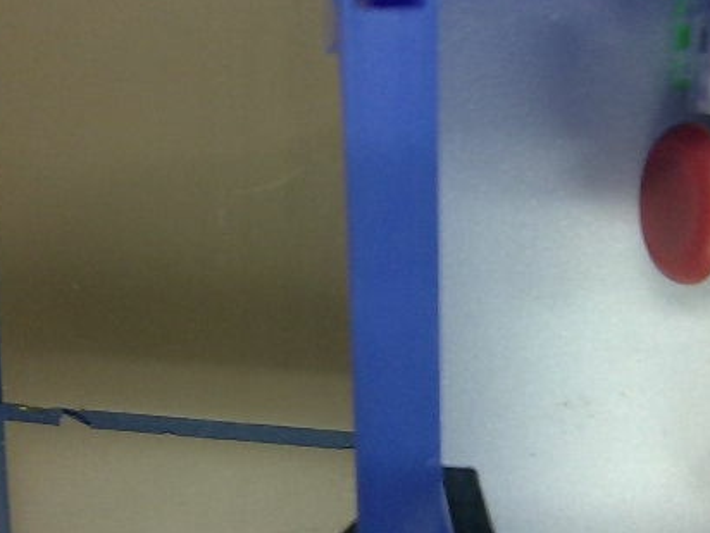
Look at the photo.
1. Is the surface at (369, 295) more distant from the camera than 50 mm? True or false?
True
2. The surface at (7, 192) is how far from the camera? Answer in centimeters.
38.1 cm
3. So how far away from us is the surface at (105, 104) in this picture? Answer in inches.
14.4 in
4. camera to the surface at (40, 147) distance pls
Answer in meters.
0.374 m
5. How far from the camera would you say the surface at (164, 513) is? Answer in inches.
16.6 in
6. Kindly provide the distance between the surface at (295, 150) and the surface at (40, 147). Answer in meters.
0.120 m
